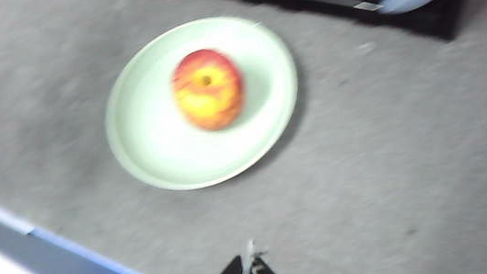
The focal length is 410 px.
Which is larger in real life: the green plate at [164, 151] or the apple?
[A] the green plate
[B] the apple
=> [A] the green plate
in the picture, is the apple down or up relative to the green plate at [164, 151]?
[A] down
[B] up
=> [B] up
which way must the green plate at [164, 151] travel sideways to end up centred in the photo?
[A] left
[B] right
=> [B] right
